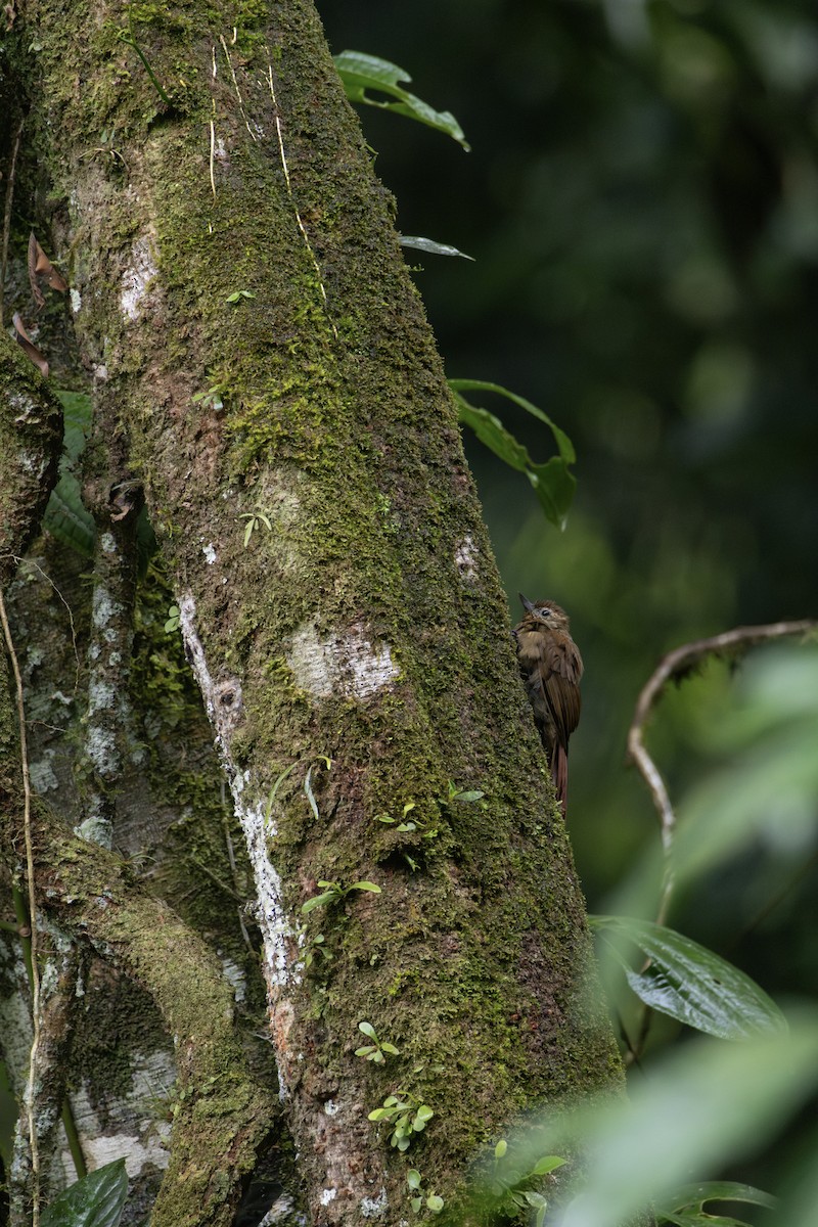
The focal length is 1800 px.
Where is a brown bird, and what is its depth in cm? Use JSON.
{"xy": [551, 681], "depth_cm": 138.9}
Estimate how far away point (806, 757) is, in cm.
46.1
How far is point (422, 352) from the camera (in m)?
0.844
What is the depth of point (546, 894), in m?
0.763
